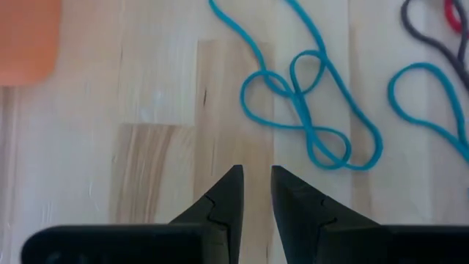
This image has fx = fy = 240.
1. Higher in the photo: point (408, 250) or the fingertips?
In the photo, the fingertips appear higher than point (408, 250).
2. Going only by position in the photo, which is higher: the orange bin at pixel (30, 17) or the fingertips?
The orange bin at pixel (30, 17) is higher in the photo.
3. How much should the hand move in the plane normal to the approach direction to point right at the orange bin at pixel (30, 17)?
Shift 10.7 cm left and 6.9 cm up.
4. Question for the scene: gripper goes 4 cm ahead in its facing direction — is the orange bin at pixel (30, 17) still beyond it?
No.
